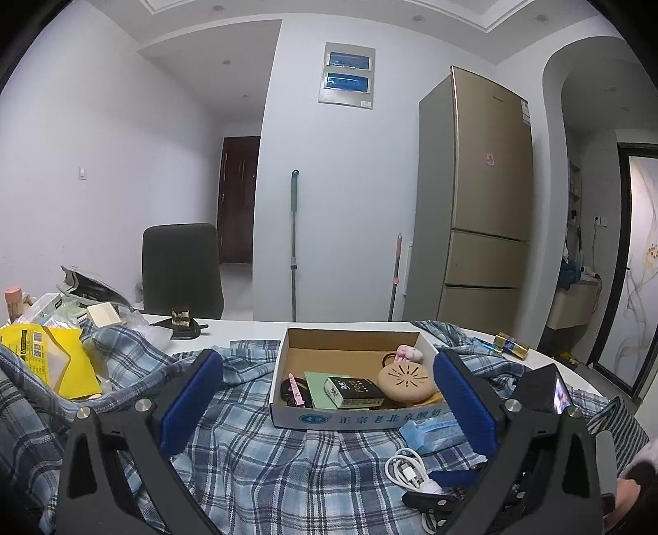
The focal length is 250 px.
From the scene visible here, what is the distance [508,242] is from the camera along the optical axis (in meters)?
1.000

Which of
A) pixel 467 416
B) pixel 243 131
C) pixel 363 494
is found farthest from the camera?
pixel 243 131

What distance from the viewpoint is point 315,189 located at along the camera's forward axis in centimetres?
137.8

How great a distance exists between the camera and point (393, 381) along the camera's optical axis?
0.300 metres

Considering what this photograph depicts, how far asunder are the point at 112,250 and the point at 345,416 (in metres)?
2.145

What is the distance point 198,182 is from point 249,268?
5.319 ft

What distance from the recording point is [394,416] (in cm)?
25.0

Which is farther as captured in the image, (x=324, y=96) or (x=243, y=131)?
(x=243, y=131)

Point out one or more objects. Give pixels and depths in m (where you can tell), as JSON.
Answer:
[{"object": "box", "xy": [350, 418], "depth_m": 0.246}, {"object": "cable", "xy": [407, 469]}, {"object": "fridge", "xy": [477, 206], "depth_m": 0.951}, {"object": "shirt", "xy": [255, 453], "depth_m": 0.206}, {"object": "dark chair", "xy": [181, 268], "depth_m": 0.947}, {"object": "yellow packet", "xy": [45, 358]}]

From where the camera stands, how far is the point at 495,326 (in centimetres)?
111.9

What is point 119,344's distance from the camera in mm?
244

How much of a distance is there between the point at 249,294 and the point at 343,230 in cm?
189.8

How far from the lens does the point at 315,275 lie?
149.9 centimetres

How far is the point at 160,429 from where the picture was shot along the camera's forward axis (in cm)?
5.5

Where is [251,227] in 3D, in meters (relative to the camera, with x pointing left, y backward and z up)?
(1.259, -3.901, 0.809)

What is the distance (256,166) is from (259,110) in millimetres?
939

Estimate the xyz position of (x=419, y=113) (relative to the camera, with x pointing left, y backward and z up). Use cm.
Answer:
(-56.3, -125.8, 101.9)

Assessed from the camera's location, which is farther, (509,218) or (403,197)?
(403,197)
